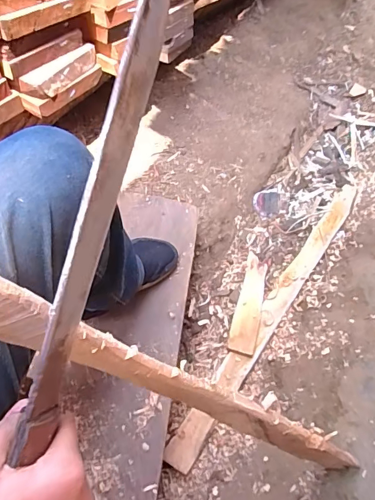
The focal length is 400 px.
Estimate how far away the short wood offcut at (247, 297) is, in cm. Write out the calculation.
Edges: (257, 256), (237, 353)
Real size ≈ 24.4 cm
Apparent size = √((257 - 237)² + (353 - 256)²) = 99 px
Depth = focal length × real size / apparent size = 400 × 24.4 / 99 = 98.6 cm
